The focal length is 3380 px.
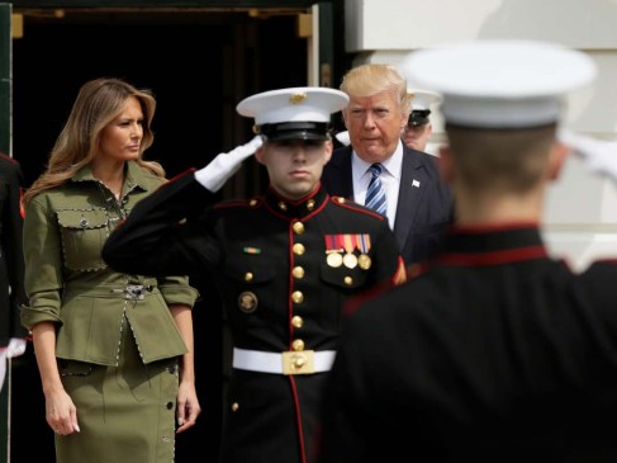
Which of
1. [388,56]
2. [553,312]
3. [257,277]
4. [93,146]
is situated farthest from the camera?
[388,56]

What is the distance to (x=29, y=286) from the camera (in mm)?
11011

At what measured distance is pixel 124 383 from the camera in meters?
11.1

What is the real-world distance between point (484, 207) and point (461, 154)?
0.09 m

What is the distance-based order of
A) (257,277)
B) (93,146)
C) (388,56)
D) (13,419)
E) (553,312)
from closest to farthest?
(553,312)
(257,277)
(93,146)
(388,56)
(13,419)

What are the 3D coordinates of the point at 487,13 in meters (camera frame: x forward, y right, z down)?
(14.64, 0.77, -0.94)

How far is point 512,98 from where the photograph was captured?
16.1 feet

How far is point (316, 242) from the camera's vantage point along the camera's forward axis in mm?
8992

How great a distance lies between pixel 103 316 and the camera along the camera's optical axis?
11.1 m

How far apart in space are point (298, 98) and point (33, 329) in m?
2.31

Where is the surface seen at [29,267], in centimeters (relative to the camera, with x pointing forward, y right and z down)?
(1111, -92, 12)

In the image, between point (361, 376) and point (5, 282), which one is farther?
point (5, 282)

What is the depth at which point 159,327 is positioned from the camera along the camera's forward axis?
441 inches

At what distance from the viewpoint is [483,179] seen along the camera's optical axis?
16.1 ft

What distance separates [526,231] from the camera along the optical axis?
4.95 meters

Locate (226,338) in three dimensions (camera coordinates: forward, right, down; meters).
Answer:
(20.12, -0.49, 0.63)

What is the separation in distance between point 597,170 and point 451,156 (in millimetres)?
904

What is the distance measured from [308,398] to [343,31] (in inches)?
256

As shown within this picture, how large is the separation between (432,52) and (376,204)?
6.38m

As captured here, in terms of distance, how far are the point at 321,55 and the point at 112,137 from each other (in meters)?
3.41

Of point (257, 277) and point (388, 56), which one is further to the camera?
point (388, 56)

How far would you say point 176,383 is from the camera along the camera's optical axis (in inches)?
445

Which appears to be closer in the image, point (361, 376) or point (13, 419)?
point (361, 376)
